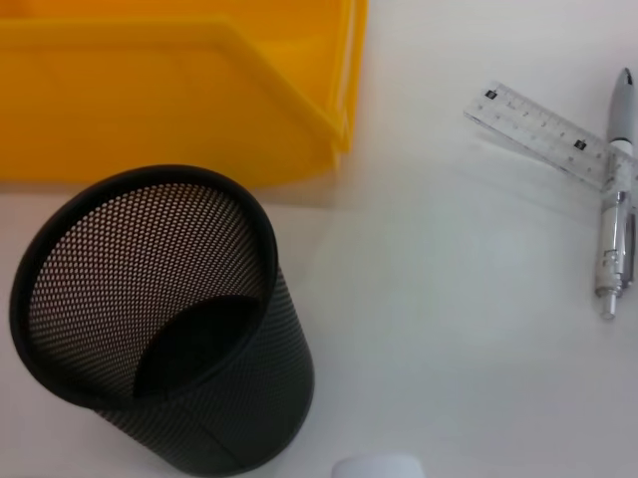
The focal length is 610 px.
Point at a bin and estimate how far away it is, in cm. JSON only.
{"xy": [154, 316], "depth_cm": 26.7}
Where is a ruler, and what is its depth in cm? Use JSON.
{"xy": [552, 138], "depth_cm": 30.3}
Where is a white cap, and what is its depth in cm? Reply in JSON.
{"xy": [382, 462], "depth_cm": 24.6}
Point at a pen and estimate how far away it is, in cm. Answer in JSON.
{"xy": [616, 243], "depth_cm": 27.4}
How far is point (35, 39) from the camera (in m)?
0.24
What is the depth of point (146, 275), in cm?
24.7
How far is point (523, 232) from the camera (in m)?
0.29
